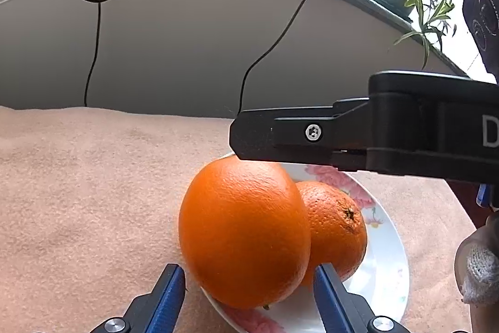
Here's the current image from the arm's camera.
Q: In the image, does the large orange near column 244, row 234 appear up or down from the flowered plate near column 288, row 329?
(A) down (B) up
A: (B) up
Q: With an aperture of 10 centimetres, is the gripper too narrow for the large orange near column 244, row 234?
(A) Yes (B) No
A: (B) No
